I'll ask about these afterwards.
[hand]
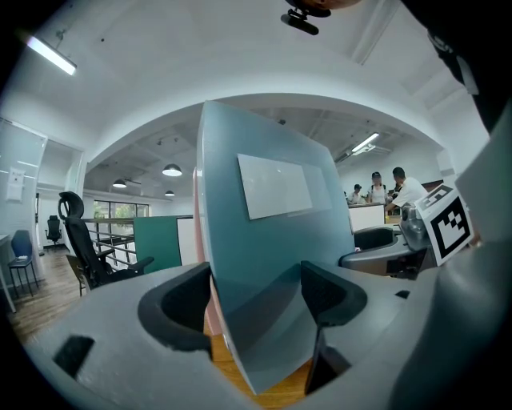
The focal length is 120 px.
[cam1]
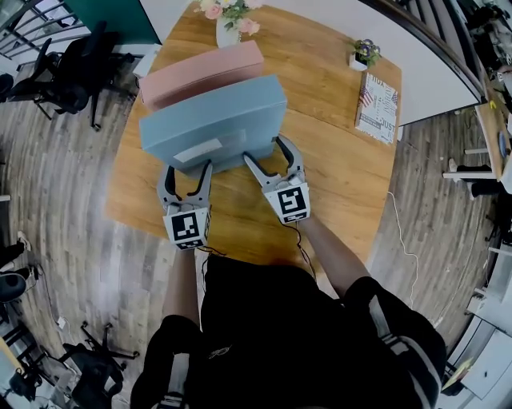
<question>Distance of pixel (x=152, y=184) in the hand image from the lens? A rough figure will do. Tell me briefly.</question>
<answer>456 centimetres or so.</answer>
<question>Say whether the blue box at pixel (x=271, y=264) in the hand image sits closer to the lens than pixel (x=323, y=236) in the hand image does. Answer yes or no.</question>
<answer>Yes.</answer>
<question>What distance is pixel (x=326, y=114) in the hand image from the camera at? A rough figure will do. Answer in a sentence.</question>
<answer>Pixel (x=326, y=114) in the hand image sits about 245 centimetres away.</answer>
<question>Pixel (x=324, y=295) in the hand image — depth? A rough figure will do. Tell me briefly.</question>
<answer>7 centimetres from the camera.</answer>
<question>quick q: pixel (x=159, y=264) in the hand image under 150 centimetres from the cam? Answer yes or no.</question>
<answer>Yes.</answer>
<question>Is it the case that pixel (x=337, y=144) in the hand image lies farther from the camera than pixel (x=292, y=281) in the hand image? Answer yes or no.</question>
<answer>Yes.</answer>
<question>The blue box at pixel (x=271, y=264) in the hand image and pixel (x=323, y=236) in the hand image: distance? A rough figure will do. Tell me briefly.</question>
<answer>8 centimetres or so.</answer>
